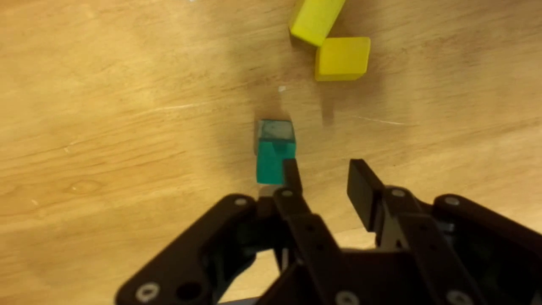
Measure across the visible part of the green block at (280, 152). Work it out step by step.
Actual size ≈ 2.3 cm
Edge pixels: (257, 151), (295, 153)
Size in pixels = √((295 - 257)² + (153 - 151)²) = 38 px
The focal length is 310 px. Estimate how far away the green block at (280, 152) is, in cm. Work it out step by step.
Distance = focal length × actual size / size in pixels = 310 × 2.3 / 38 = 18.8 cm
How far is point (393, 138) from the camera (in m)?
0.23
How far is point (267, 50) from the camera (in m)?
0.19
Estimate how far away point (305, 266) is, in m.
0.08
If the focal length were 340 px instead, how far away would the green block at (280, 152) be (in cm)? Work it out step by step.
Distance = focal length × actual size / size in pixels = 340 × 2.3 / 38 = 20.6 cm
